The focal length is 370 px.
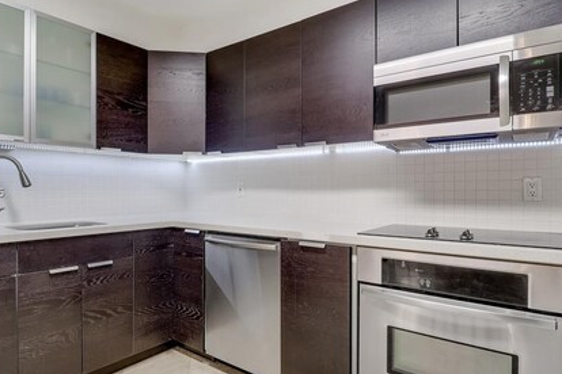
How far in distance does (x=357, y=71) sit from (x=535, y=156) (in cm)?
95

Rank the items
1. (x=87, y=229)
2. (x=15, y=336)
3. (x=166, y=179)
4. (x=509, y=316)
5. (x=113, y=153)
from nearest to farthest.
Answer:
(x=509, y=316), (x=15, y=336), (x=87, y=229), (x=113, y=153), (x=166, y=179)

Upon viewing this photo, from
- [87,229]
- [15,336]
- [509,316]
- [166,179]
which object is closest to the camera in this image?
[509,316]

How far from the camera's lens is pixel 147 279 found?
2306mm

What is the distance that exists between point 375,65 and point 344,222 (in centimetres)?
96

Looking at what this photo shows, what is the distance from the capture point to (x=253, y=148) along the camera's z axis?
7.97 feet

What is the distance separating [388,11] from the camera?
1908 mm

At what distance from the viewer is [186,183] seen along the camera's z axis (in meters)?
3.25

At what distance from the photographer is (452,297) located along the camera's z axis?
58.4 inches

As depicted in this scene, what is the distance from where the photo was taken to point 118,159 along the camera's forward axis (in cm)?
282

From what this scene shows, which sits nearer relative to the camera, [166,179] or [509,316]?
[509,316]

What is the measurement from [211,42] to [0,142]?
158cm

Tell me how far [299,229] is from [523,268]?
974 millimetres

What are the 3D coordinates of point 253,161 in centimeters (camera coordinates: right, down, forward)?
(-22, -19, 282)

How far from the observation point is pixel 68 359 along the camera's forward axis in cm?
190

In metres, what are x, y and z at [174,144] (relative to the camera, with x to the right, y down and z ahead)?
(-0.79, -0.31, 2.68)

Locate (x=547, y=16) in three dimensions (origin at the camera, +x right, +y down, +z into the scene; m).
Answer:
(1.07, -0.69, 1.55)

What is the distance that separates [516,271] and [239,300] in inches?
53.7

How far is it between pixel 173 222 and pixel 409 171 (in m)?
1.53

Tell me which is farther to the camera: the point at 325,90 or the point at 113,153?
the point at 113,153

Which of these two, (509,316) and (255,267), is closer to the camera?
(509,316)

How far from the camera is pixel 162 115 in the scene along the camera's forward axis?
268 cm

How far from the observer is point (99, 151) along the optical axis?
239 centimetres
